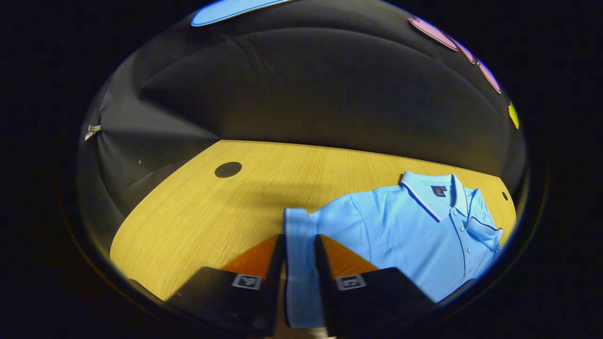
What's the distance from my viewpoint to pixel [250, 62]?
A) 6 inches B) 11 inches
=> A) 6 inches
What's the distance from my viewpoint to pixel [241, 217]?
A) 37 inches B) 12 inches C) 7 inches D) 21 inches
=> C) 7 inches
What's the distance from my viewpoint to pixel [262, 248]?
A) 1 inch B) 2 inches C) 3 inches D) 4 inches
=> D) 4 inches
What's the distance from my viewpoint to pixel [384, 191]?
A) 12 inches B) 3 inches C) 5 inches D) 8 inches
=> D) 8 inches
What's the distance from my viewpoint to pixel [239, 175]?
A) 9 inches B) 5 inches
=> A) 9 inches
